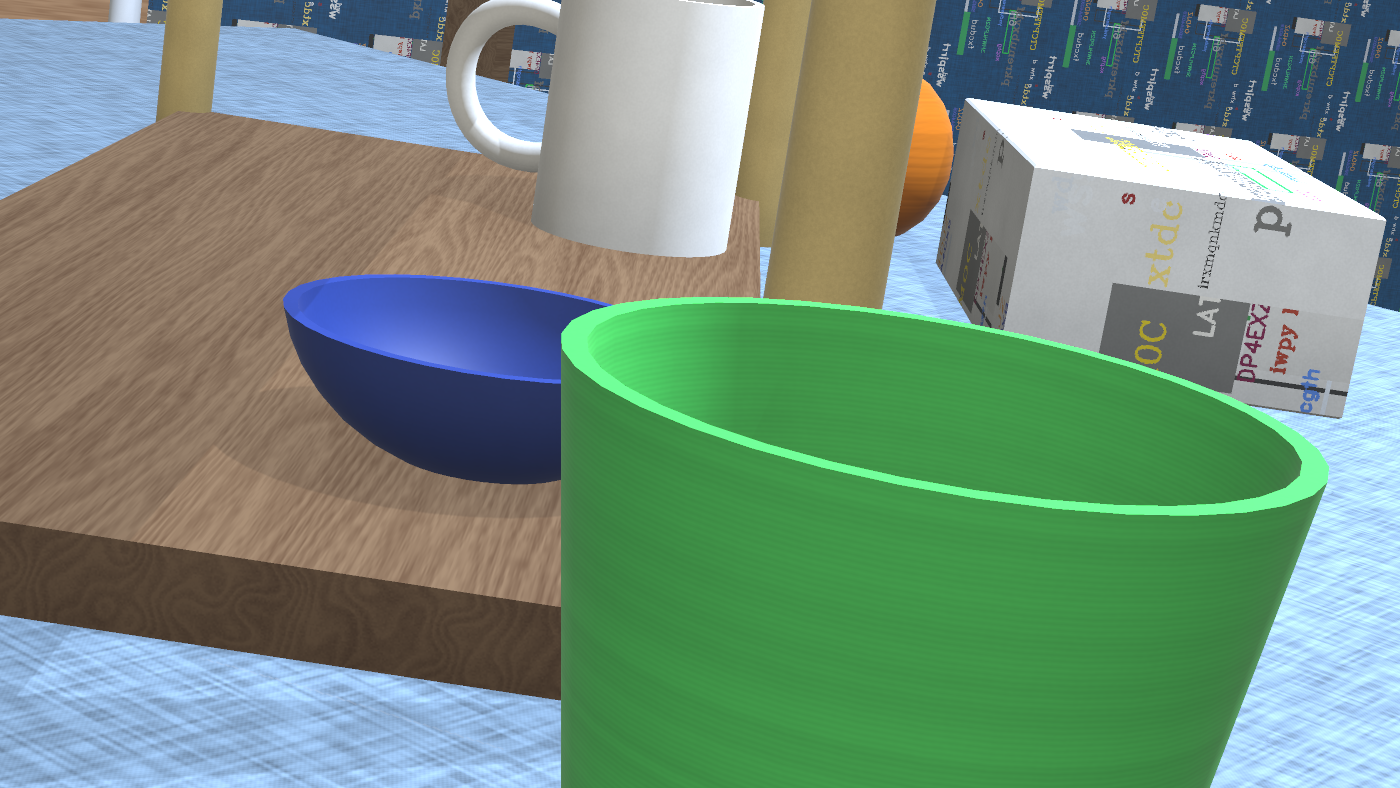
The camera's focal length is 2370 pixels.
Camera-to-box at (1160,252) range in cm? Roughly 74.2 cm.
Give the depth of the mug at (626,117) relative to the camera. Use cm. 74.4 cm from the camera.
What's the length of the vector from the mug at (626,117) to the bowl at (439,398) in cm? Estimated: 30.3 cm.
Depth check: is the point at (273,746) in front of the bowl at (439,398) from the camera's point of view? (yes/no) yes
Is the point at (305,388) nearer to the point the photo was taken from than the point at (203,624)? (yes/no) no
